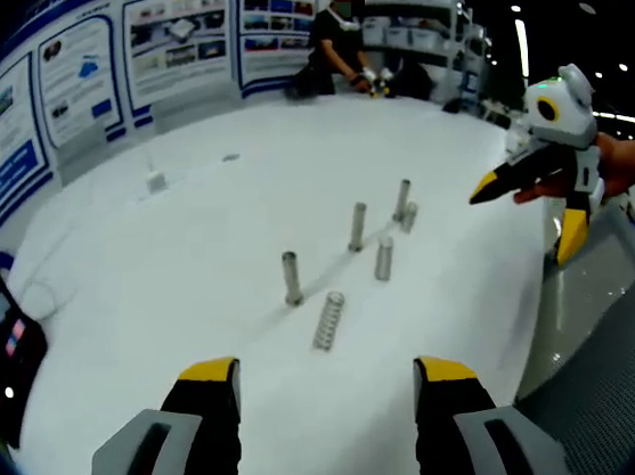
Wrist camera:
Which of the spot at (209, 70) and the spring at pixel (328, 319) is at the front, depth-wise?
The spring at pixel (328, 319).

Distance from camera: which is greater, the pins at pixel (293, 277) or the spot at (438, 145)?
The spot at (438, 145).

State how much farther from the camera the spot at (165, 246) is than the spot at (268, 361). Give it in centimeters.
~10.2 cm.

Check whether the distance from the camera to the spot at (211, 124) is below 43 cm. Reply YES or NO.
NO.

Is the gap between the camera and the spot at (438, 268) smaller than 10 cm? Reply YES or NO.
NO.

